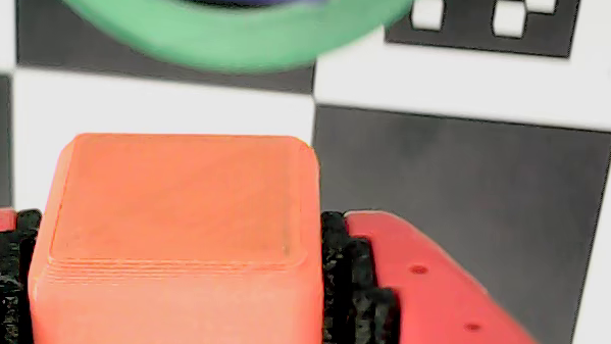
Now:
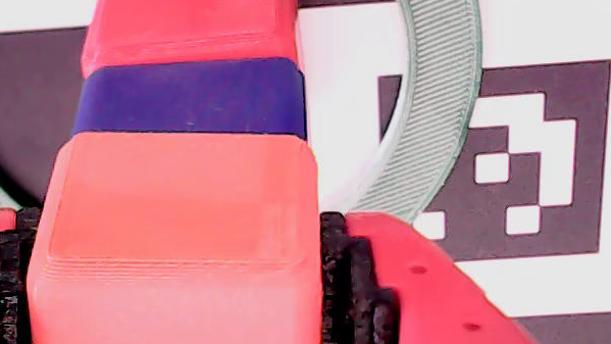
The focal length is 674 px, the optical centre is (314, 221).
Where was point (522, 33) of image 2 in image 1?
out of view
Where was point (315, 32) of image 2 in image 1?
out of view
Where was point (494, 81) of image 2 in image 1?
out of view
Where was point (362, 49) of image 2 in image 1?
out of view
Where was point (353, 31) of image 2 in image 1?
out of view
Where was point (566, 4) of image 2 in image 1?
out of view
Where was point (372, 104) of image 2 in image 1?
out of view
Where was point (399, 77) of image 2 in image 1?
out of view
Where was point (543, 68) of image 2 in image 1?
out of view
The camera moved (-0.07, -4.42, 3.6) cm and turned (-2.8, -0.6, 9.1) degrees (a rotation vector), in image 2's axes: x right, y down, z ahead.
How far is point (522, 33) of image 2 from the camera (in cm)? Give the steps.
In image 1: out of view, so can't triangulate
Depth ≈ 10.0 cm
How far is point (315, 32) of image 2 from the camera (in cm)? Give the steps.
In image 1: out of view, so can't triangulate
Depth ≈ 10.0 cm
